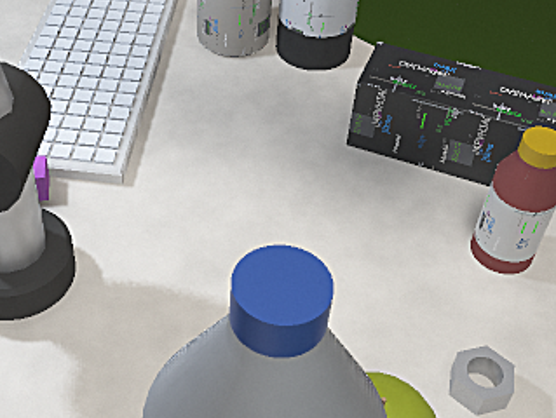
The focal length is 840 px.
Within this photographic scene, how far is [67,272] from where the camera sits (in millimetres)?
608

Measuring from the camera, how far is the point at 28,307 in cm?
59.3

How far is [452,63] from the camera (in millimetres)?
736

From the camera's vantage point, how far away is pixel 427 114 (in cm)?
70.7

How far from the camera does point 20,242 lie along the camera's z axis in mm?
573

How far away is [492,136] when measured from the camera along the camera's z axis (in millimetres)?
700

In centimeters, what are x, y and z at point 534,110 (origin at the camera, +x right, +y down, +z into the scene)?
(20.8, -8.0, 69.8)

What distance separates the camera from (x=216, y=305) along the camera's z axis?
0.626 metres

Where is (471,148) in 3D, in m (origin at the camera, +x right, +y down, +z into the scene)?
(0.162, -0.051, 0.716)

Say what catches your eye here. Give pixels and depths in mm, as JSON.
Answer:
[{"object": "nut", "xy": [487, 368], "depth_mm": 596}, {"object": "keyboard", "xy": [101, 58], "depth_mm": 799}]

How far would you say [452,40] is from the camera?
2327mm

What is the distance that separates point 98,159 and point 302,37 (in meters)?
0.240
